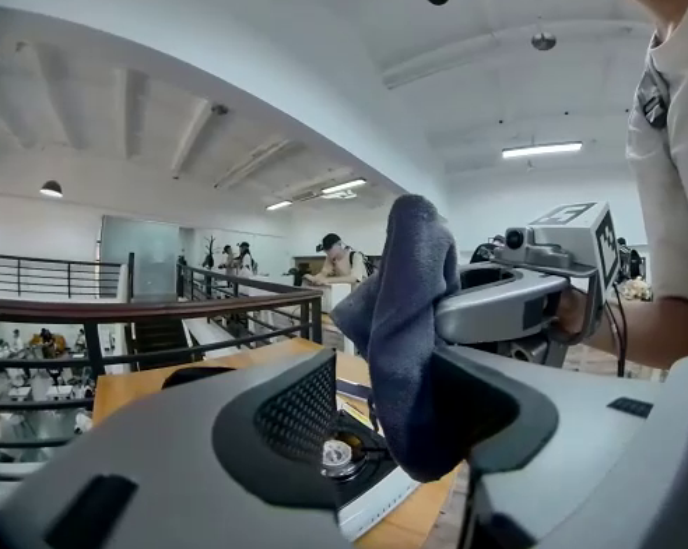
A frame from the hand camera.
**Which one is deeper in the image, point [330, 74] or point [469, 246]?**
point [469, 246]

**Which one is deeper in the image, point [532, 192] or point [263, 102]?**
point [532, 192]

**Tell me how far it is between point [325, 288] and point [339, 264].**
36 cm

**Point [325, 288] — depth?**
187 cm

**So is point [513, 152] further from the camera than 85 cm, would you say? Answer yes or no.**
yes

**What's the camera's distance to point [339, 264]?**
213 cm

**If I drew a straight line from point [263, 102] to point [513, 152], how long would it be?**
314 cm

